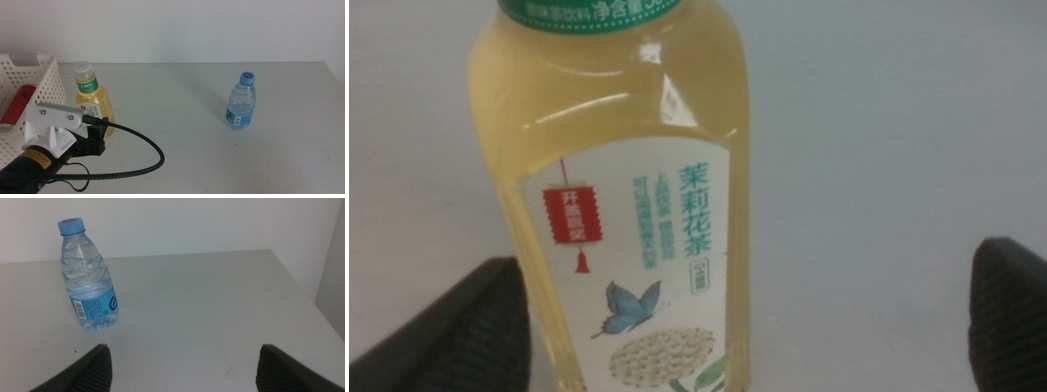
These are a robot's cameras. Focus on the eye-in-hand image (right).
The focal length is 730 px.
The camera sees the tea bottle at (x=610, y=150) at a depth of 5.7 in.
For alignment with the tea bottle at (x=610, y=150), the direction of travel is left.
